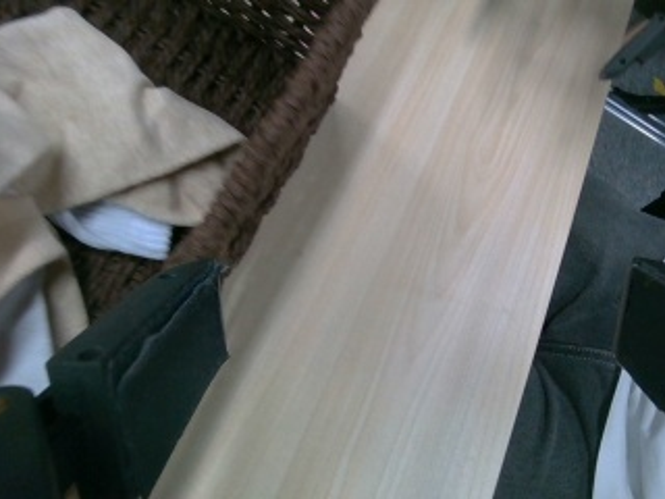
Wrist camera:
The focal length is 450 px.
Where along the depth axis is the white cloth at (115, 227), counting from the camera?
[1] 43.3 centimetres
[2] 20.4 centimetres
[2]
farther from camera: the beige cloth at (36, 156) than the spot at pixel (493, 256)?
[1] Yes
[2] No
[2]
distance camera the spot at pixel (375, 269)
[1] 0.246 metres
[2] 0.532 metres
[1]
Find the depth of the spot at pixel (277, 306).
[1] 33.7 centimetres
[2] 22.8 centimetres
[2]
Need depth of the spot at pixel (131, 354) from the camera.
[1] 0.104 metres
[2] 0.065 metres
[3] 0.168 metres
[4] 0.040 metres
[2]
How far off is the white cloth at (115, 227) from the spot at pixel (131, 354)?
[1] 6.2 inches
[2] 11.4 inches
[1]
